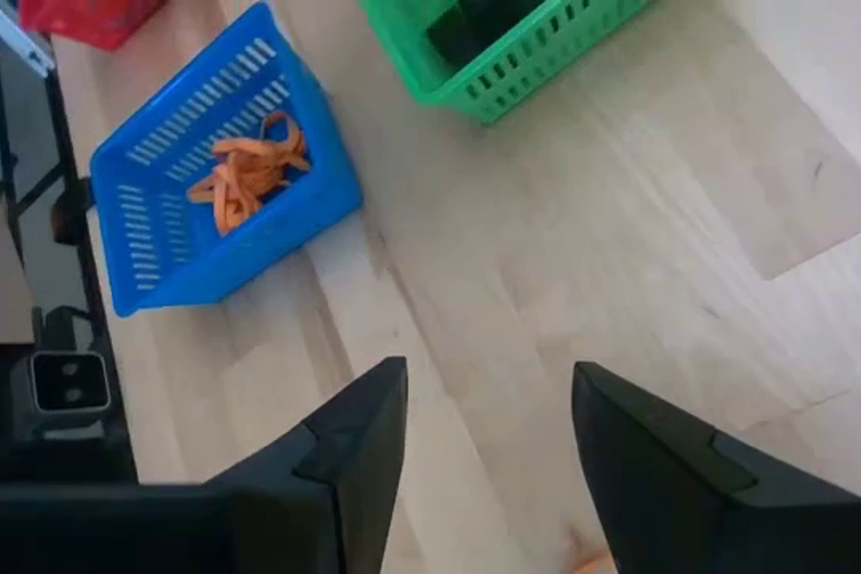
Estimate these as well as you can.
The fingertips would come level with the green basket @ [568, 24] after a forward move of 13.7 cm.
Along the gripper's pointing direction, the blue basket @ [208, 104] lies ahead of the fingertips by 22.6 cm.
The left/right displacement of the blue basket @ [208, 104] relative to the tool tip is 15.1 cm left.
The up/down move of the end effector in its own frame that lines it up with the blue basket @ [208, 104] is 5.2 cm up.
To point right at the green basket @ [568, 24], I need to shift 3.9 cm right and 8.4 cm up.
